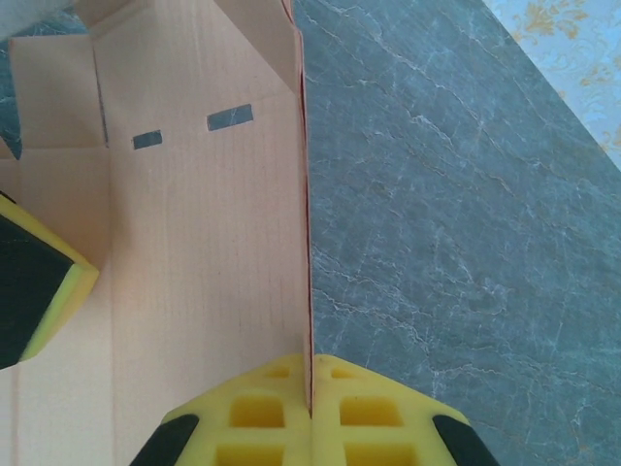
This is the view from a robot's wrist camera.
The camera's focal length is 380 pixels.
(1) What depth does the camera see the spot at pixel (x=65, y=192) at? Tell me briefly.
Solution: The depth is 15.5 cm.
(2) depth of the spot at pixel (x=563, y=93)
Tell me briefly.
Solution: It's roughly 36.4 cm from the lens.
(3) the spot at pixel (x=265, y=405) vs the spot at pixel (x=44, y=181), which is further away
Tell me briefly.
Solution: It would be the spot at pixel (x=44, y=181).
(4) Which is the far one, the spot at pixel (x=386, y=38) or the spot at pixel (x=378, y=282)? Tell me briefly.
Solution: The spot at pixel (x=386, y=38) is deeper.
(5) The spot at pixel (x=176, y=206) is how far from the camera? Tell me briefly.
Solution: Somewhere near 14.8 cm.
